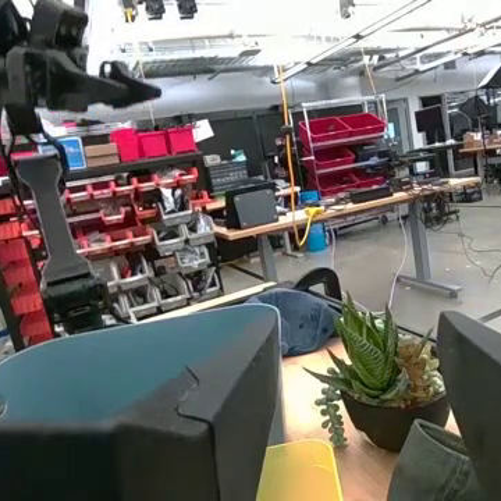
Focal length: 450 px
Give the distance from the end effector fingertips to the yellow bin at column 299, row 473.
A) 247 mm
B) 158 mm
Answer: A) 247 mm
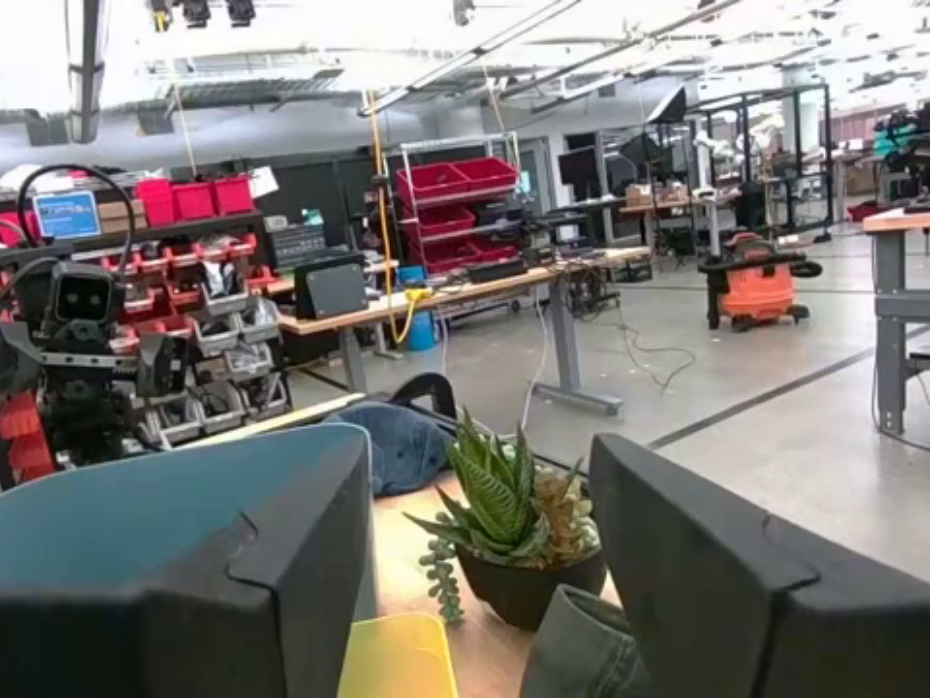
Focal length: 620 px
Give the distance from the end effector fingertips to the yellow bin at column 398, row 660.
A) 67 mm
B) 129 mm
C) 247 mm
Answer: C) 247 mm
